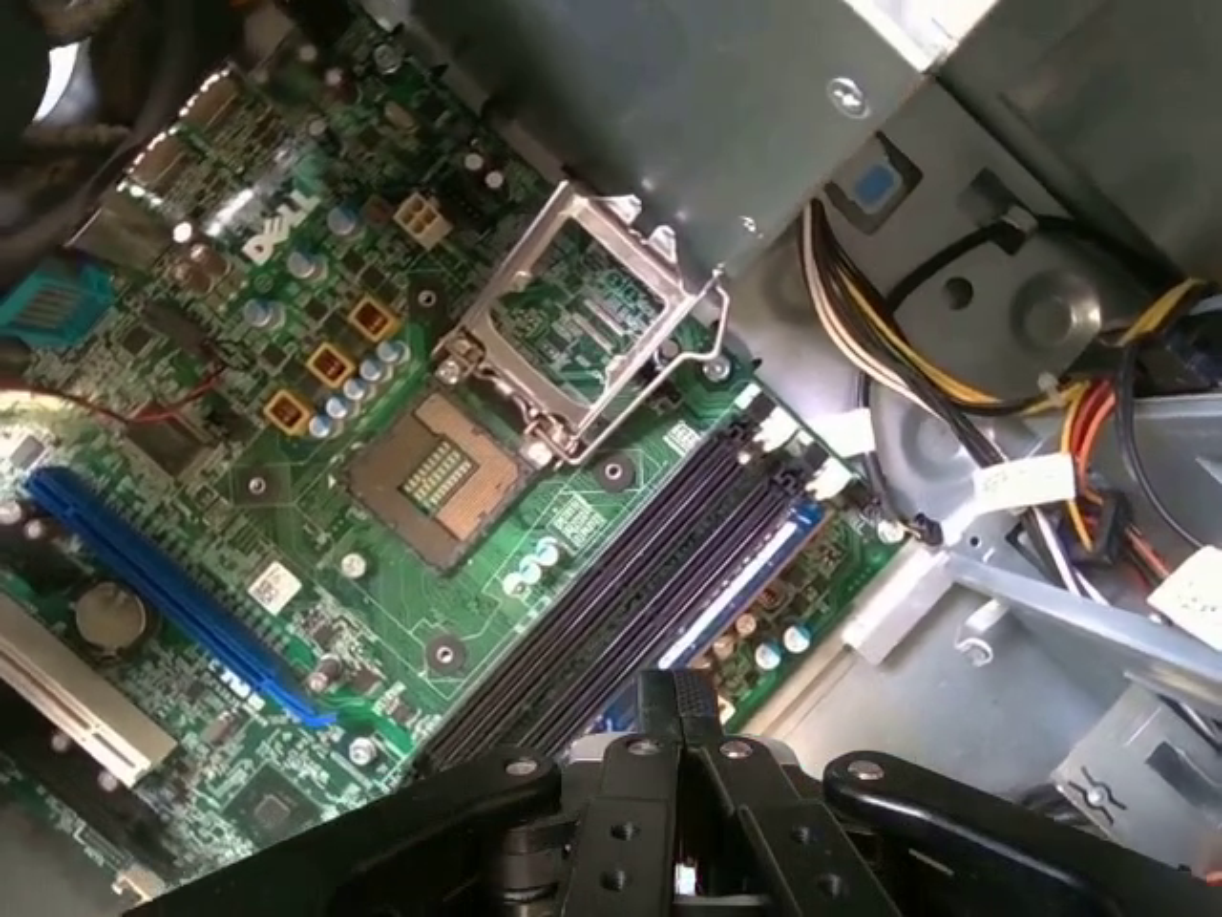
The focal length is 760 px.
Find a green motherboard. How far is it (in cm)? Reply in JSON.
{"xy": [239, 409], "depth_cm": 22.2}
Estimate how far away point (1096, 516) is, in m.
0.214
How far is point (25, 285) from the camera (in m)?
0.187
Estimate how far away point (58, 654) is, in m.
0.218
